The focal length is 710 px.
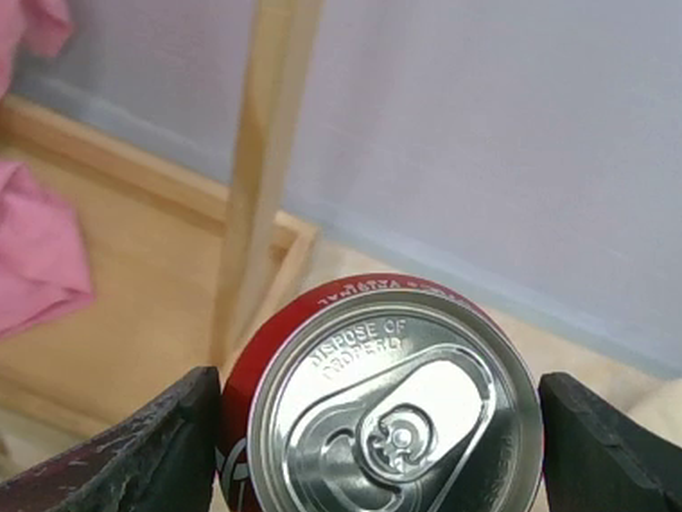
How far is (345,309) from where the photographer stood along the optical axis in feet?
0.41

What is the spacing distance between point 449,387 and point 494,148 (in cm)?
47.7

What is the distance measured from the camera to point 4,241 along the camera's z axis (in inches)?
21.55

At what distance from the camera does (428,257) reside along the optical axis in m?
0.68

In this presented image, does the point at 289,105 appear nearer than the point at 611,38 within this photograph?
Yes

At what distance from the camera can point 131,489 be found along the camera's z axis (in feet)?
0.31

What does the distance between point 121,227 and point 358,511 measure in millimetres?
531

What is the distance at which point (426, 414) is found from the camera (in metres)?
0.12

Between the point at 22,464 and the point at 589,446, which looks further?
the point at 22,464

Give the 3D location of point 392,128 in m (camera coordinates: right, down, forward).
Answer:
(0.044, -0.107, 0.595)

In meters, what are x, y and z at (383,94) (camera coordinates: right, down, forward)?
(0.035, -0.130, 0.573)

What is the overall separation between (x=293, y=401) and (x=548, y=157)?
0.49 metres

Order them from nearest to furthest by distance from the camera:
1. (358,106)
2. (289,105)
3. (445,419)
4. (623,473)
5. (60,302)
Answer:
(623,473)
(445,419)
(289,105)
(60,302)
(358,106)

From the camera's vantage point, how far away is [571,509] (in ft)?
0.37

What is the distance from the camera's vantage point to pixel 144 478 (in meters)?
0.10

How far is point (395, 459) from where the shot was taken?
0.388 ft

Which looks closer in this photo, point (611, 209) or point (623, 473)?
point (623, 473)

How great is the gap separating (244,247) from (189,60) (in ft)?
0.88

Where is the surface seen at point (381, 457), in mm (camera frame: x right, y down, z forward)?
(7, 34, 118)

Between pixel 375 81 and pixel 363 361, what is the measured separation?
47.3 cm

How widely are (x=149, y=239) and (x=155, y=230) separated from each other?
11 millimetres

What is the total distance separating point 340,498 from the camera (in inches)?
4.62

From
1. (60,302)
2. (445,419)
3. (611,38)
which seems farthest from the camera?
(60,302)
